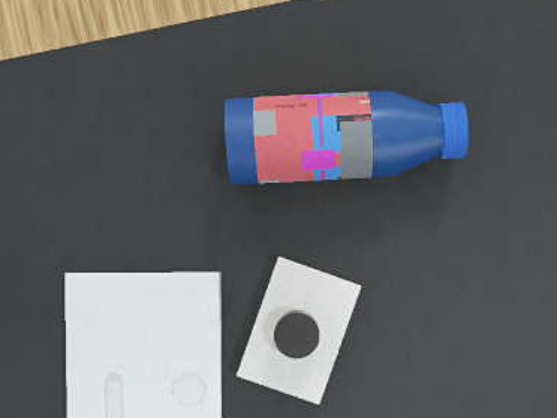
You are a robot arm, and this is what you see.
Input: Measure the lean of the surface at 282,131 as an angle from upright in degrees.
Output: 87°
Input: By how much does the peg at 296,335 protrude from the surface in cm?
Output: 2.2cm
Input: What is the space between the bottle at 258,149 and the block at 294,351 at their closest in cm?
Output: 4.1cm
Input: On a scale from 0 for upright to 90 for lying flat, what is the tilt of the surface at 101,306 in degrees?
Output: 90°
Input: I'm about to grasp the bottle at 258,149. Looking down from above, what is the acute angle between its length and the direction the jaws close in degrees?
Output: 3°
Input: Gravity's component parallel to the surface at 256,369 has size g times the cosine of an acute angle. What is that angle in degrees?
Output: 90°
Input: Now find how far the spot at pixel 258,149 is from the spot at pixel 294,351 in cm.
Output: 10.8cm
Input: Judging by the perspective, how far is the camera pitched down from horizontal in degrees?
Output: 87°
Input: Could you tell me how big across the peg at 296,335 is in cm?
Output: 2.4cm
